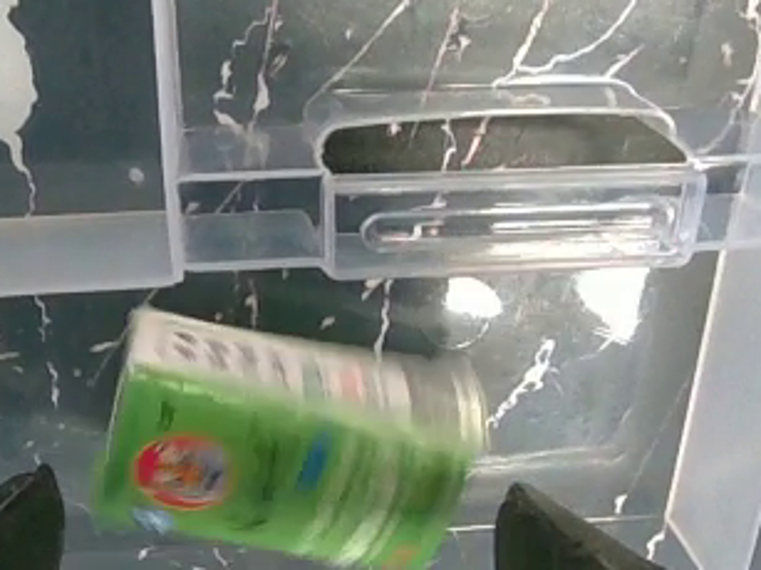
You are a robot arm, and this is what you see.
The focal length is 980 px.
How wide is the small green container @ (x=291, y=442) from the gripper's point of view in cm? Answer in a sentence.
=> The small green container @ (x=291, y=442) is roughly 3.2 cm across.
Looking at this photo, what's the depth of the small green container @ (x=291, y=442) in cm? Answer in a sentence.
=> Measured from the camera, the small green container @ (x=291, y=442) is 14.2 cm away.
How long is the small green container @ (x=291, y=442) please in cm? Answer in a sentence.
=> The real-world length of the small green container @ (x=291, y=442) comes to approximately 5.3 cm.
